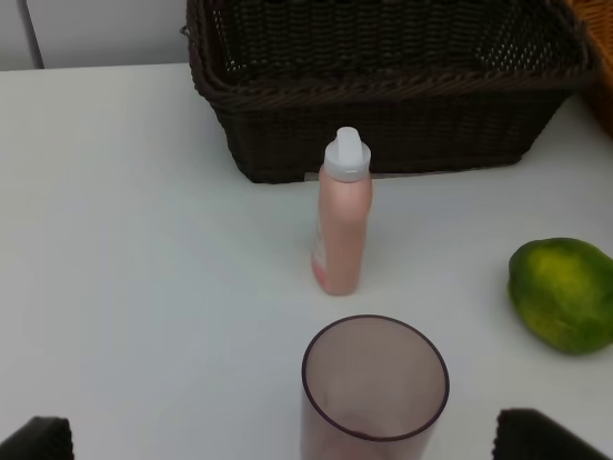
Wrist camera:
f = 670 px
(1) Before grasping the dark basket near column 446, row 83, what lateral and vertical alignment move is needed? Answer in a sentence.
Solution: In the wrist camera view, aligning the jaws with the dark basket near column 446, row 83 takes a move of 4.9 inches right and 0.4 inches up.
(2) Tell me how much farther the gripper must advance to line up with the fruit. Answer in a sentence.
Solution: The remaining forward travel before the fingers are even with the fruit is 10.9 inches.
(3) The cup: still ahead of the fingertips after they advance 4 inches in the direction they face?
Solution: Yep.
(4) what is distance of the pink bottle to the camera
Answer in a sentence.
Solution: Along the camera's viewing axis, the pink bottle is 16.0 inches out.
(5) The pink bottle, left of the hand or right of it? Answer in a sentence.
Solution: The lateral correction needed for the pink bottle is to the right.
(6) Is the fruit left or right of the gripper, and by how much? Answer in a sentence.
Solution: Lining my fingers up with the fruit takes a sideways move of 7.0 inches right.
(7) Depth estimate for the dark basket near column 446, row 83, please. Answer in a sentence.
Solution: In camera coordinates, the dark basket near column 446, row 83 has a depth of 18.3 inches.
